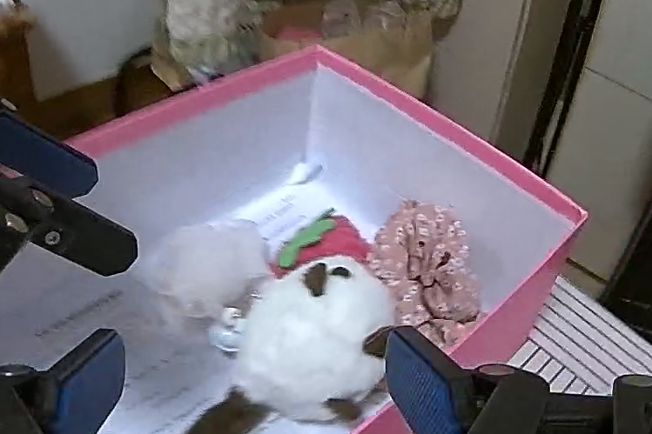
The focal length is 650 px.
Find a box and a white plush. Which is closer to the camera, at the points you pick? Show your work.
Box: pixel (281, 141), depth ≈ 42.9 cm
White plush: pixel (300, 357), depth ≈ 28.6 cm
Comparison: 28.6 < 42.9
Answer: white plush
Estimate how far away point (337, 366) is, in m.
0.28
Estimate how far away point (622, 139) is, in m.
0.93
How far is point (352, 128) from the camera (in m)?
0.41
